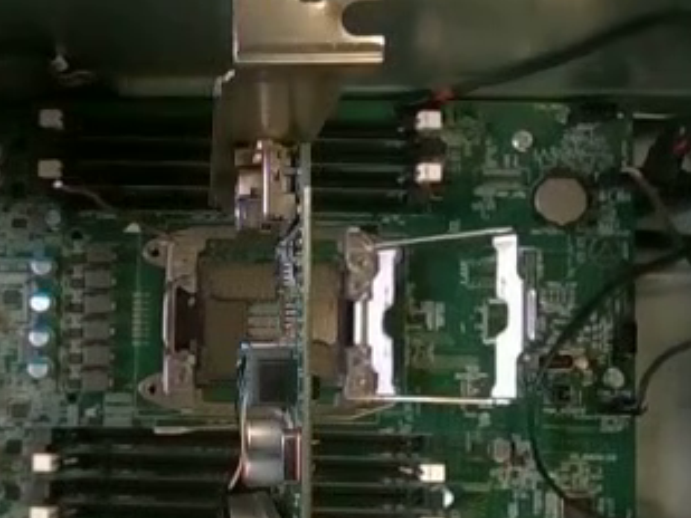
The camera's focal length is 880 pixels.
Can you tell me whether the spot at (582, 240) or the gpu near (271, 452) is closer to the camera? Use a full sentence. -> Looking at the spot at (582, 240) and the gpu near (271, 452), the camera sits closer to the gpu near (271, 452).
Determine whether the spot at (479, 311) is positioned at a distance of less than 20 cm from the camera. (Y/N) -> N.
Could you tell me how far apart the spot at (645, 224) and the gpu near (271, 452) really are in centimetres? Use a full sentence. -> A string stretched from the spot at (645, 224) to the gpu near (271, 452) would measure 26.0 cm.
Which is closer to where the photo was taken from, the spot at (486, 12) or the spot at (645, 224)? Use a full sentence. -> Of the spot at (645, 224) and the spot at (486, 12), the one nearer the lens is the spot at (486, 12).
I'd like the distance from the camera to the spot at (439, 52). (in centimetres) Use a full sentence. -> Relative to the camera, the spot at (439, 52) sits at a depth of 32.4 cm.
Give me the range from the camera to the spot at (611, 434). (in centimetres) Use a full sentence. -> Looking through the camera, the spot at (611, 434) is about 35.6 cm away.
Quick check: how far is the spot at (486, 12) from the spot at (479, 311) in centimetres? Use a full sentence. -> Measured point to point, the spot at (486, 12) and the spot at (479, 311) are 11.9 cm apart.
